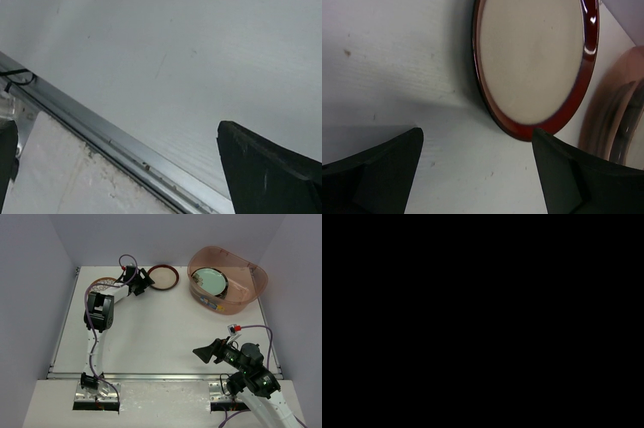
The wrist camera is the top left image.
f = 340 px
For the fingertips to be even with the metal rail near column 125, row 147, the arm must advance 0.119 meters.
